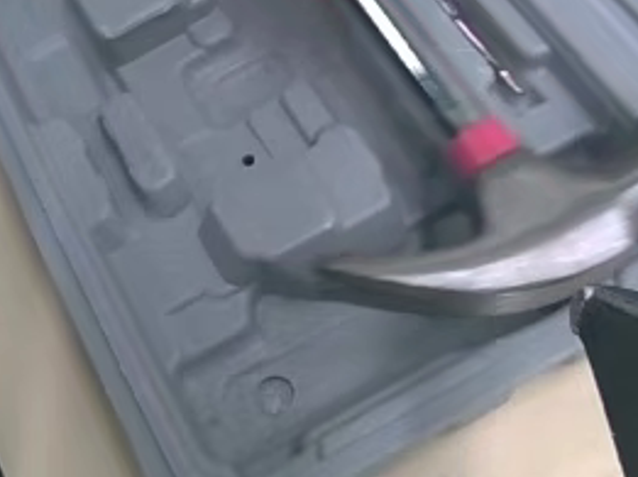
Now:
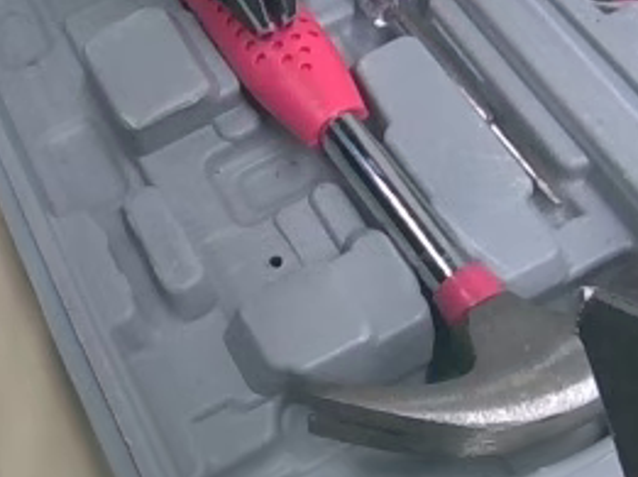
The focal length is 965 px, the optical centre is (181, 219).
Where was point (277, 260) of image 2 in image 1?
[249, 159]
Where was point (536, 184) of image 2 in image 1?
[498, 74]
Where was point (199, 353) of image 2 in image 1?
[174, 248]
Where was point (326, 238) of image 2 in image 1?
[296, 135]
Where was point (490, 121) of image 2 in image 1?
[454, 15]
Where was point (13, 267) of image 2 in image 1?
out of view
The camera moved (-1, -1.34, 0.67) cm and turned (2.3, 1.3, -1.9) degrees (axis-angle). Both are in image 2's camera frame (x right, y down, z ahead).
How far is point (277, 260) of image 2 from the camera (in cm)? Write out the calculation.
Match in image 1: (249, 159)
Lens distortion: small
Corrected for the turn = (249, 159) rotated by (-2.3, -1.3, 1.9) degrees = (228, 200)
Shift in y = 200 − 260 = -60 px
Pixels from centre = 200 − 219 = -19 px
Depth = (focal length × move down − pixels from centre × move ahead) / shift = (965 × (-1.34) − (-19) × 0.67) / (-60) = (-1293.1 − (-12.73)) / (-60) = -1280.37 / (-60) = 21.3 cm
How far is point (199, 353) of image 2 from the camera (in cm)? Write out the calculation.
Match in image 1: (174, 248)
Lens distortion: small
Corrected for the turn = (174, 248) rotated by (-2.3, -1.3, 1.9) degrees = (150, 286)
Shift in y = 286 − 353 = -67 px
Pixels from centre = 286 − 219 = 67 px
Depth = (focal length × move down − pixels from centre × move ahead) / shift = (965 × (-1.34) − 67 × 0.67) / (-67) = (-1293.1 − 44.89) / (-67) = -1337.99 / (-67) = 20.0 cm
